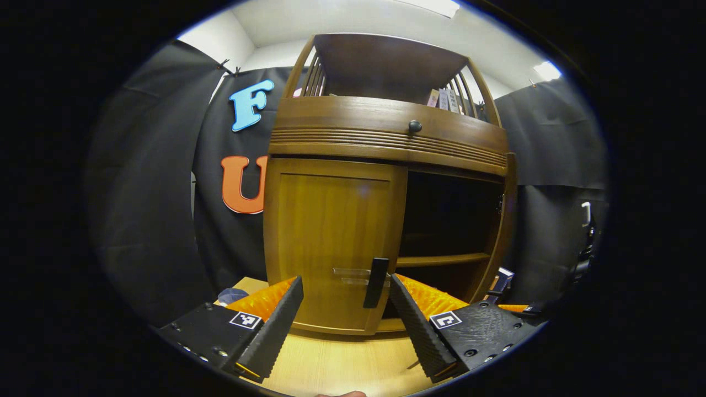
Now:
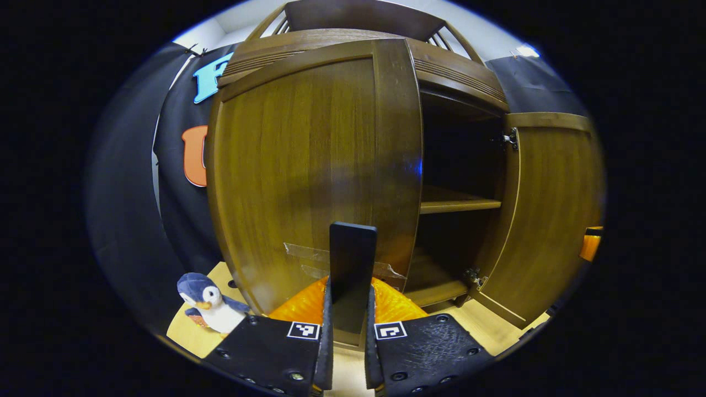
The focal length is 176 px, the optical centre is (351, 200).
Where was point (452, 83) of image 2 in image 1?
[455, 161]
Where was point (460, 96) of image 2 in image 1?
[461, 170]
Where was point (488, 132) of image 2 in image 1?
[489, 194]
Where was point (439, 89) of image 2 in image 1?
[443, 168]
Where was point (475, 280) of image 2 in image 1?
hidden
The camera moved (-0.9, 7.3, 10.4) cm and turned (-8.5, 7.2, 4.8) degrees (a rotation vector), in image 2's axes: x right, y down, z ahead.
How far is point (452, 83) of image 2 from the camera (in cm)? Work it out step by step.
Match in image 1: (455, 161)
Lens distortion: too large to triangulate
Depth ~ 19.0 cm
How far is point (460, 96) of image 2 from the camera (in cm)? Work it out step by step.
Match in image 1: (461, 170)
Lens distortion: too large to triangulate
Depth ~ 20.5 cm
